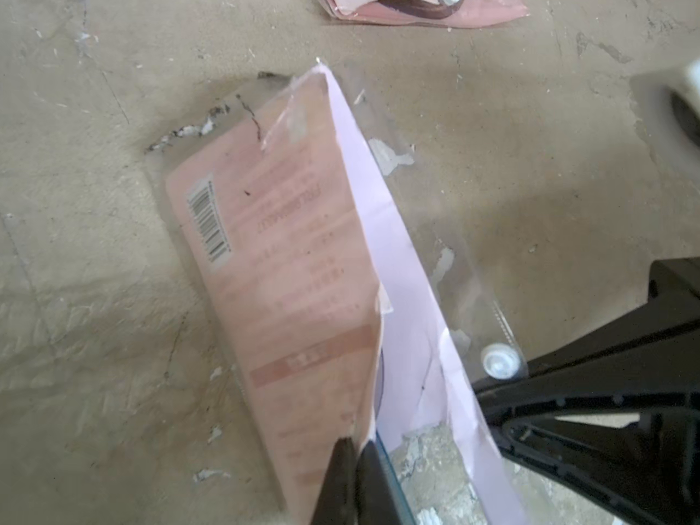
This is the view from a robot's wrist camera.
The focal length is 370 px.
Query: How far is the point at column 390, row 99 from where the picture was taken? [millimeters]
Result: 210 mm.
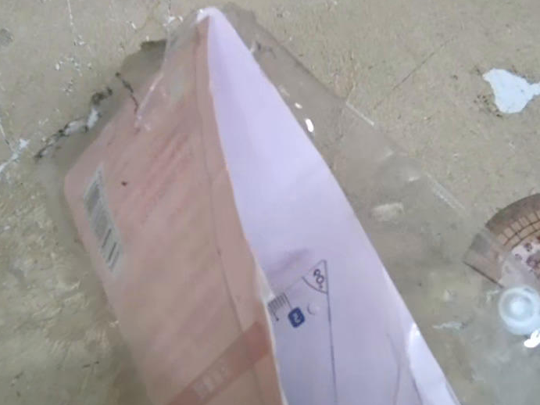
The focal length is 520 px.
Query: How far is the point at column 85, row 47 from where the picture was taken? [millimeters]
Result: 217 mm.
